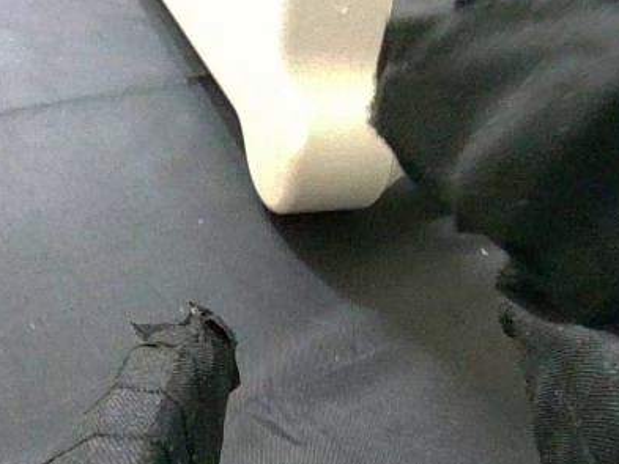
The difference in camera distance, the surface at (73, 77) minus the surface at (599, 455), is 26.4 centimetres.
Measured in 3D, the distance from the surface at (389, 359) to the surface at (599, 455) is 12.2 centimetres.
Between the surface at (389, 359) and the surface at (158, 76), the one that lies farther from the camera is the surface at (158, 76).
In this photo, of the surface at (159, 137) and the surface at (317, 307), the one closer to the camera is the surface at (317, 307).
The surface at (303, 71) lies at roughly 22.0 centimetres from the camera.
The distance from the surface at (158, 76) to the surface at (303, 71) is 15.0 centimetres.
